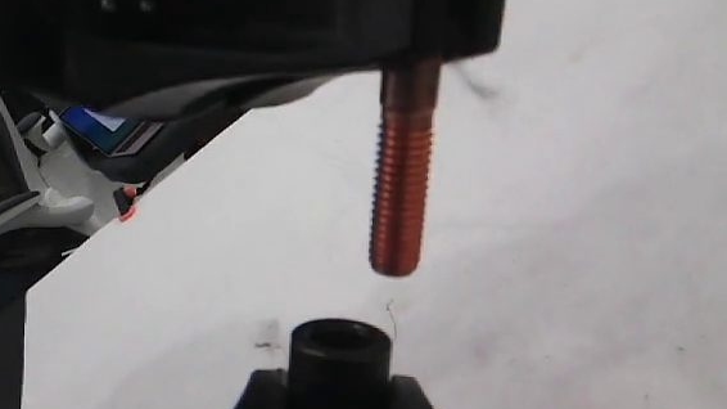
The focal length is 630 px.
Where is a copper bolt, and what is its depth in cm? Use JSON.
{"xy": [409, 88], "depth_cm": 9.7}
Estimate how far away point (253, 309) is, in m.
0.411
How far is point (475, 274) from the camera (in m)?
0.320
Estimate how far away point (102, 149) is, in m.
1.887
